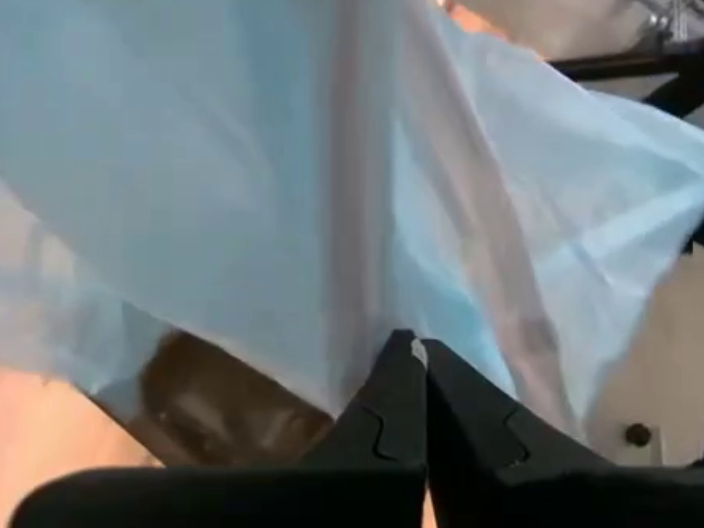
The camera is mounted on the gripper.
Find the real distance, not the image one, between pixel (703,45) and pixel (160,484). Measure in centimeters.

63.1 cm

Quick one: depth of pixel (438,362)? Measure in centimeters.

8.8 cm

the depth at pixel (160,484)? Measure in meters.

0.035 m

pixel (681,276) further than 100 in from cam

Nope

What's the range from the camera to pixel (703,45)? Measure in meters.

0.494 m

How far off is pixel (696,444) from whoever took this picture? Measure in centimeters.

149.9 cm

